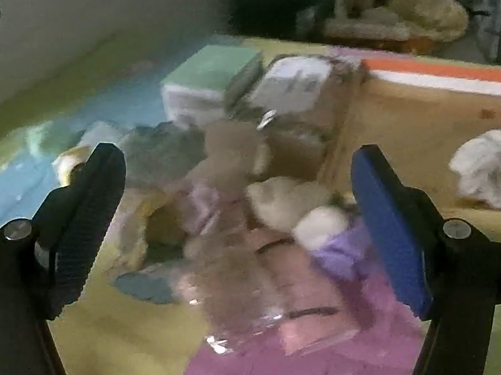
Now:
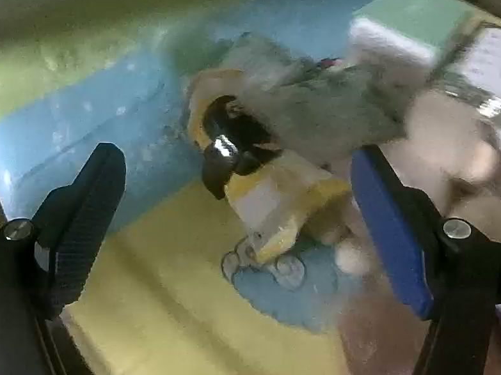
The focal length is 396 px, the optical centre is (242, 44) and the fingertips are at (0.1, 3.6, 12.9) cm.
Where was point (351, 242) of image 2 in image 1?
[191, 238]
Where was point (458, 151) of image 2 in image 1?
[245, 155]
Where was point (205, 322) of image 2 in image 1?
[104, 317]
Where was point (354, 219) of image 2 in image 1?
[186, 220]
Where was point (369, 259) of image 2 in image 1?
[205, 247]
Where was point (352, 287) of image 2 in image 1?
[198, 268]
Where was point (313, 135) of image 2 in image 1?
[147, 173]
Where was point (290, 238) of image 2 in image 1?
[143, 245]
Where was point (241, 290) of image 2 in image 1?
[123, 289]
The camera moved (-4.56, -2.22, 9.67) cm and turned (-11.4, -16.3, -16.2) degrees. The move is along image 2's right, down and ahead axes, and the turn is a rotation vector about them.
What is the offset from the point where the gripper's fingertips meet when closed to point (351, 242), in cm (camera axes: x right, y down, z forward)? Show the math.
Same point in image 1: (191, 238)
Lens distortion: significant, but it mostly cancels in the depth
Without the rotation = (191, 238) rotated by (11.4, 16.3, 16.2) degrees = (265, 142)
Shift in y = 142 − 242 = -100 px
Pixels from centre = 142 − 44 = 98 px
Depth = (focal length × move down − pixels from centre × move ahead) / shift = (396 × (-2.22) − 98 × 9.67) / (-100) = (-879.12 − 947.66) / (-100) = -1826.78 / (-100) = 18.3 cm
Right of the camera ≈ 5.7 cm
Down from the camera ≈ 10.4 cm
From the fingertips = (right, down, depth) − fingertips = (5.7, 10.4, 18.3) − (0.1, 3.6, 12.9) = (5.6, 6.8, 5.4) cm
If I closed now, would that point be between the fingertips? no
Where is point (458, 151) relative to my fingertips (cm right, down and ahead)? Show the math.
Same point in image 1: (245, 155)
Lens distortion: too large to triangulate
Depth by eye ≈ 17.1 cm
Right of the camera ≈ 10.8 cm
Down from the camera ≈ 5.3 cm
From the fingertips = (right, down, depth) − fingertips = (10.8, 5.3, 17.1) − (0.1, 3.6, 12.9) = (10.7, 1.7, 4.2) cm
If I closed now, would that point be between the fingertips? no
